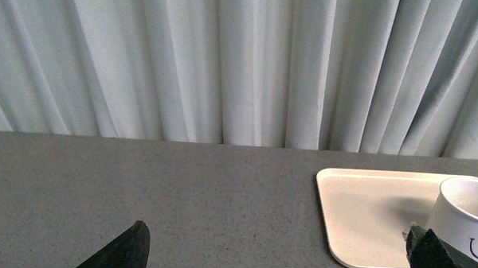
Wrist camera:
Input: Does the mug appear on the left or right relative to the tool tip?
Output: right
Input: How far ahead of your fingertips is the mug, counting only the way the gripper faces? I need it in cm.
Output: 19 centimeters
